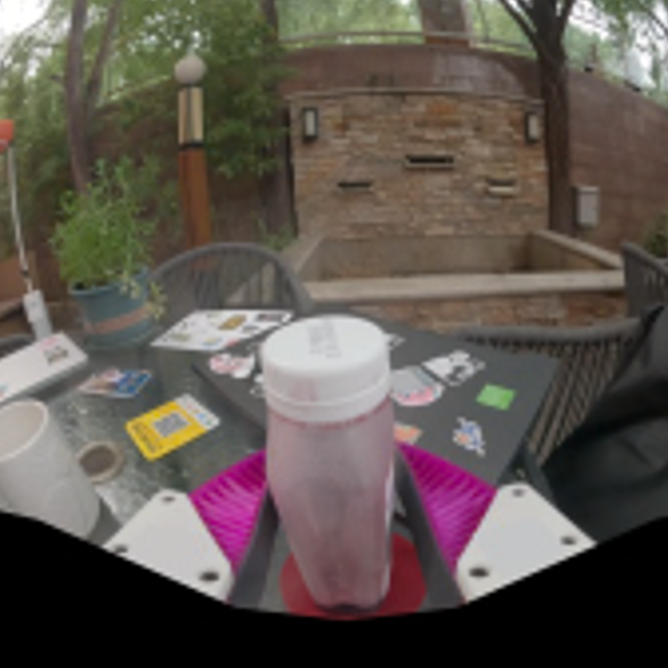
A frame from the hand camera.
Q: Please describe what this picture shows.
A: The picture shows a gripper around a translucent bottle at an outdoor patio table with stickers, a mug and a potted plant, in front of a stone wall feature.
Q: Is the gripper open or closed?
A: The gripper is partly open, with its fingers on either side of the bottle.
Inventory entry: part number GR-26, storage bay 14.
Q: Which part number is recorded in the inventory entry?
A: The recorded part number is GR-26.
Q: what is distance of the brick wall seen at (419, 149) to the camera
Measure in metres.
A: 2.90 m.
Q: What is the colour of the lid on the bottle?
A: White
